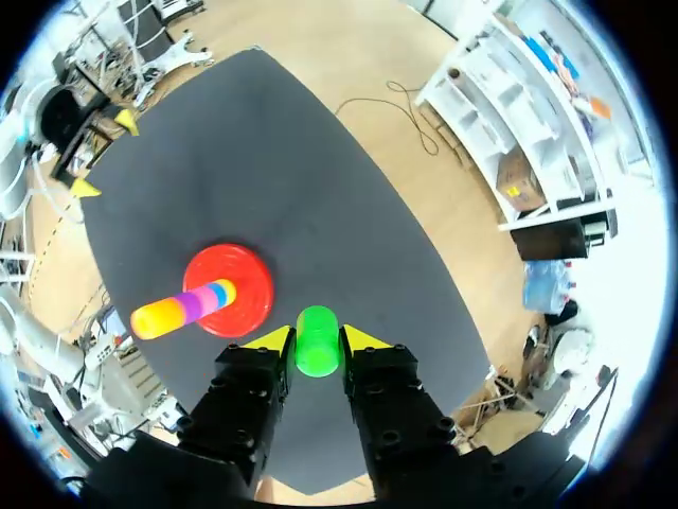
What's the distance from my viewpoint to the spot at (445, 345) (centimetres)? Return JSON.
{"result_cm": 42.7}
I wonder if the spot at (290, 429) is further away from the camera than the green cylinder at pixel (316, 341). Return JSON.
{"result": true}
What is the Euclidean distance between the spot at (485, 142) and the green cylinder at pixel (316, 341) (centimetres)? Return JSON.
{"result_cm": 146.0}
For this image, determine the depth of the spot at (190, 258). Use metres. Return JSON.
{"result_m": 0.374}
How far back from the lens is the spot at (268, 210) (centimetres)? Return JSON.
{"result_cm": 39.8}
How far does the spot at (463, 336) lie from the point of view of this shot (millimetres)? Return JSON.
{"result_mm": 434}
